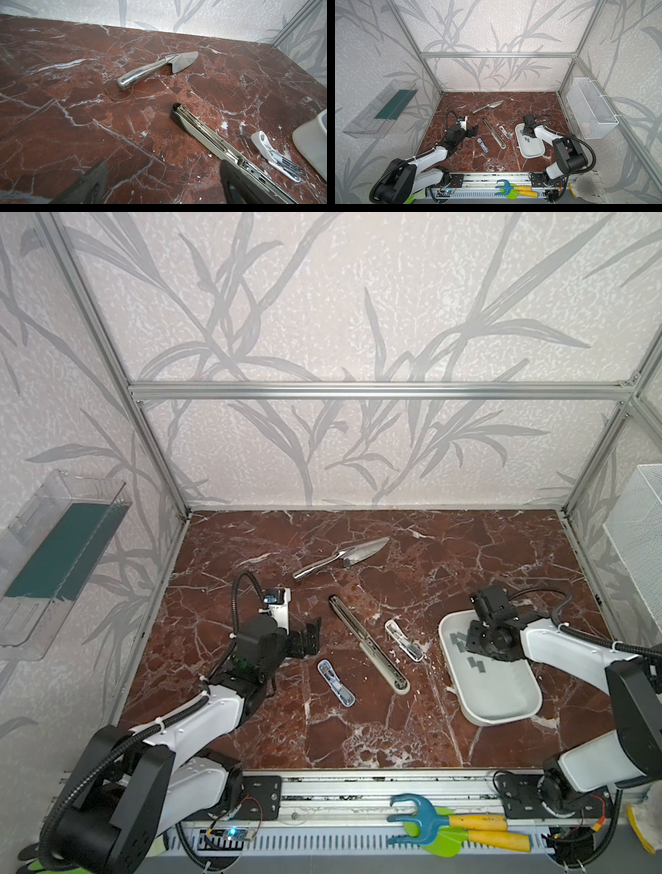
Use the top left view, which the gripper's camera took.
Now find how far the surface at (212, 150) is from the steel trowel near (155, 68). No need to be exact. 20 centimeters
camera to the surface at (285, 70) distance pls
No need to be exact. 47 centimeters
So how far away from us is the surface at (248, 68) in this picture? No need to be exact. 41 centimeters
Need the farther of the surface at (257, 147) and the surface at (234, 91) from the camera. the surface at (234, 91)
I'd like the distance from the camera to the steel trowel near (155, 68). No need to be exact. 27 centimeters
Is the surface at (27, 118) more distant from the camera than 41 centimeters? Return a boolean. false
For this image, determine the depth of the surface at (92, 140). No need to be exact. 18 centimeters
